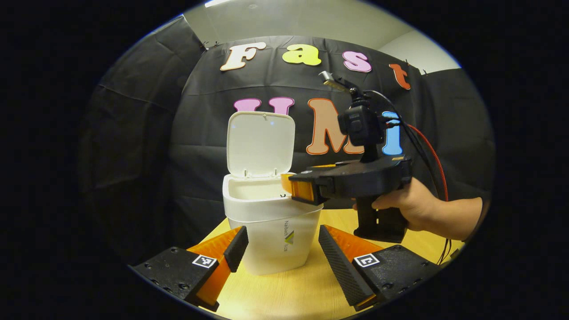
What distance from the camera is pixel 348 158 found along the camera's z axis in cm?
64.8

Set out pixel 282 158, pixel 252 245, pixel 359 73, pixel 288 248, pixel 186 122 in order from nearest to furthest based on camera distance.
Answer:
1. pixel 252 245
2. pixel 288 248
3. pixel 282 158
4. pixel 359 73
5. pixel 186 122

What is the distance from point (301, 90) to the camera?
23.87 inches

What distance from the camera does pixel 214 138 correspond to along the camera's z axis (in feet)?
2.19

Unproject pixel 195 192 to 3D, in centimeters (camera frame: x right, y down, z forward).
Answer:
(-54.9, 21.4, 72.1)

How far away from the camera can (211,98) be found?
0.64 meters

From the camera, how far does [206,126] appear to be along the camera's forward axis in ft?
2.17

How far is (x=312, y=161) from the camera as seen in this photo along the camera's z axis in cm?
66.2

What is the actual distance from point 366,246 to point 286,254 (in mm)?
230

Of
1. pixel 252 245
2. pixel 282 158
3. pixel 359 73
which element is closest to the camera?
pixel 252 245

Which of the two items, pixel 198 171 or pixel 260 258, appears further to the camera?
pixel 198 171

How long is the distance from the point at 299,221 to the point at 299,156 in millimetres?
458

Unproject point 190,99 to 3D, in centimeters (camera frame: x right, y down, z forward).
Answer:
(-57.7, -43.3, 64.4)

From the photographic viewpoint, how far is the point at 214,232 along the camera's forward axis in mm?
431

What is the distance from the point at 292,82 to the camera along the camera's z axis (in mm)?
608

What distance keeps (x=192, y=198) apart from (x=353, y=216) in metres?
0.94

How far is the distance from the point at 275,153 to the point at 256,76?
21.98 inches

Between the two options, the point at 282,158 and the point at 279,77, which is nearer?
the point at 282,158

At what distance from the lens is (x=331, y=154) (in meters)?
0.65

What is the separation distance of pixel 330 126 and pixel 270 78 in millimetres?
421

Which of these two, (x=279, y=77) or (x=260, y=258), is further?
(x=279, y=77)

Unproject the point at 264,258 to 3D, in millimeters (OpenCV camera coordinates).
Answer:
(-42, 229, 225)

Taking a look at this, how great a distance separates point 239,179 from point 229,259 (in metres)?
0.29
